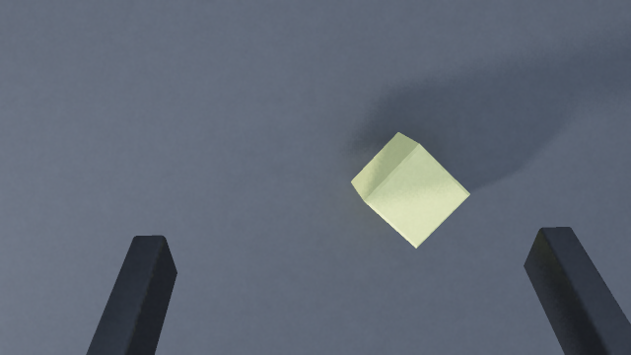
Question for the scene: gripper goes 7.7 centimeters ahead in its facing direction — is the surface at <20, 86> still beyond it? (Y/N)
N.
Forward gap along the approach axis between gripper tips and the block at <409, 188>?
The block at <409, 188>: 2.1 centimeters.
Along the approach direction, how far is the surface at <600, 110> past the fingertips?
About 5.5 centimeters.
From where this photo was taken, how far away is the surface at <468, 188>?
15.2 centimeters or so.
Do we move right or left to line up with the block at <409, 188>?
Should be right.
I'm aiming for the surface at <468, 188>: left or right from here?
Right, as far as I can tell.
